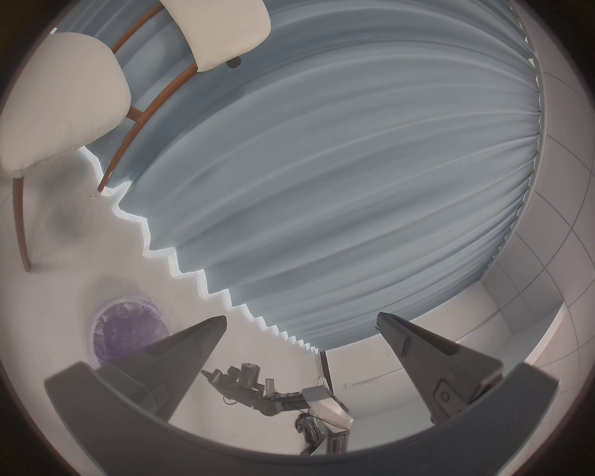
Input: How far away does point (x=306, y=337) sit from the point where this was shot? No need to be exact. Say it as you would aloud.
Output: One hundred fifty-three centimetres.
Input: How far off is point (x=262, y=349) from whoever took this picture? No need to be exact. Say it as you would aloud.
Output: One hundred three centimetres.
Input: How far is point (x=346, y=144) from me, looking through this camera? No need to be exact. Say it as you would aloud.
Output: Thirty-eight centimetres.
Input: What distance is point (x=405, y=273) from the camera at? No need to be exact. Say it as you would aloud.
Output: Ninety-five centimetres.
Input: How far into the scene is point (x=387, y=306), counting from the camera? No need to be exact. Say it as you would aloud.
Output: One hundred twenty-seven centimetres.
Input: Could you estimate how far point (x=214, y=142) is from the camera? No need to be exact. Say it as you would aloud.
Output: Thirty-nine centimetres.
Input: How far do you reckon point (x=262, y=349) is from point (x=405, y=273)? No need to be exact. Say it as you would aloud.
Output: One hundred fifteen centimetres.
